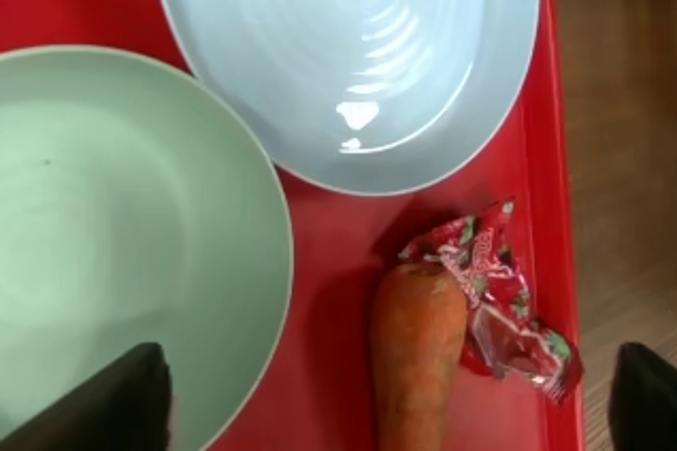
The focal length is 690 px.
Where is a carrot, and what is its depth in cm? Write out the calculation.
Pixel: (422, 303)
Edges: (375, 389), (450, 389)
Size in pixels = 450 − 375 = 75 px
Actual size ≈ 2.9 cm
Depth = focal length × actual size / size in pixels = 690 × 2.9 / 75 = 26.7 cm
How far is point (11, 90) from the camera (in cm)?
18.2
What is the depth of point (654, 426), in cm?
7.9
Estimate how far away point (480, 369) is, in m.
0.326
